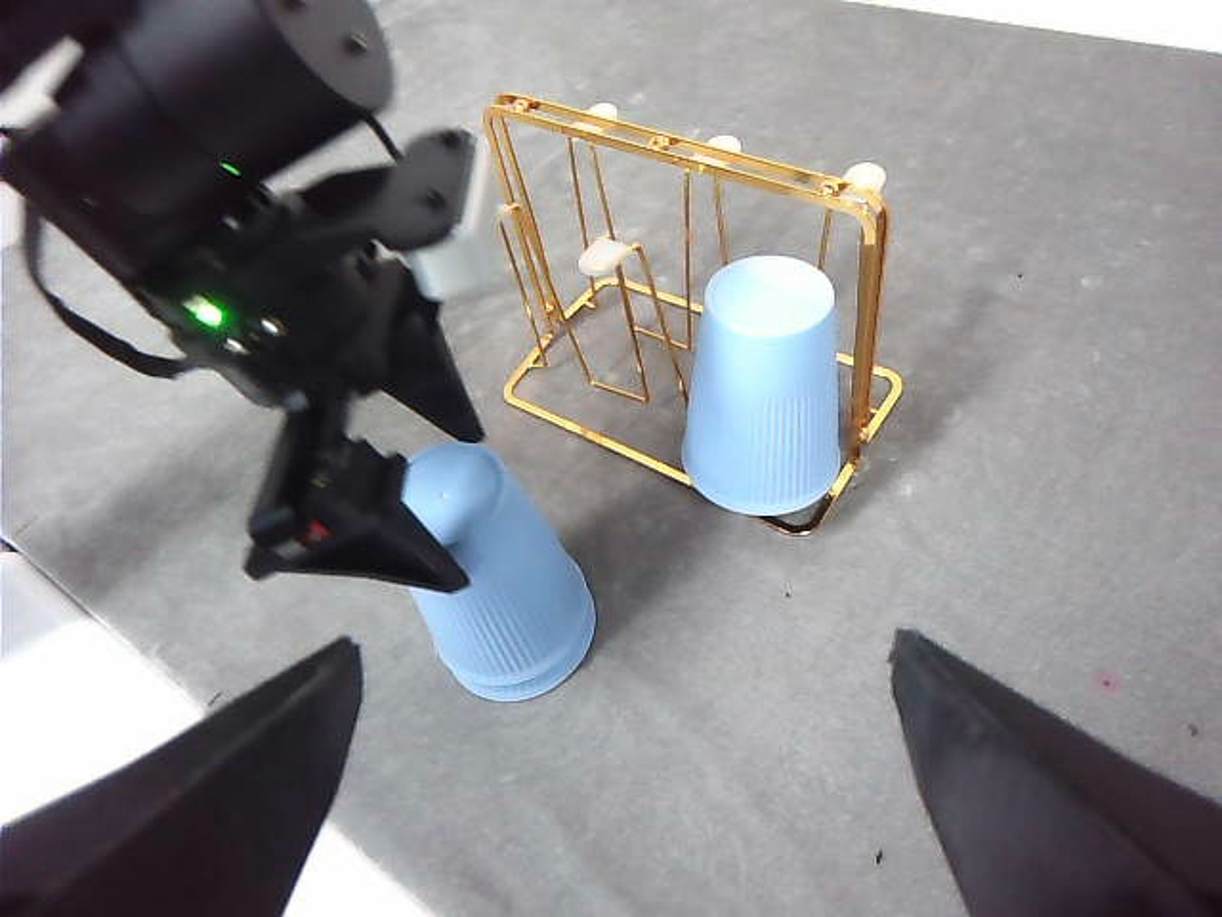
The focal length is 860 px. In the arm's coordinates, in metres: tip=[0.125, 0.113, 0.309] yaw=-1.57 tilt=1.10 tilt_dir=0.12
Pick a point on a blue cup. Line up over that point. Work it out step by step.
Blue cup: at (760, 438)
Spot straight below the gripper: below the picture
Error right in the picture ≈ 0.019 m
Error up in the picture ≈ 0.209 m
Picture right, in the arm's axes = (cos(yaw), sin(yaw)) = (cos(-1.57), sin(-1.57)) = (0.001, -1.000)
Picture up, in the arm's axes = (-sin(yaw), cos(yaw)) = (1.000, 0.001)
Move = error right × picture right + error up × picture up = 0.019 × (0.001, -1.000) + 0.209 × (1.000, 0.001) = (0.209, -0.019) m
Target = tip + move = (0.125, 0.113) + (0.209, -0.019) = (0.334, 0.094) m
Length of the move = √(0.209² + (-0.019)²) = 0.210 m
Already lined up (within 0.02 m)? 0.210 ≥ 0.02, so no
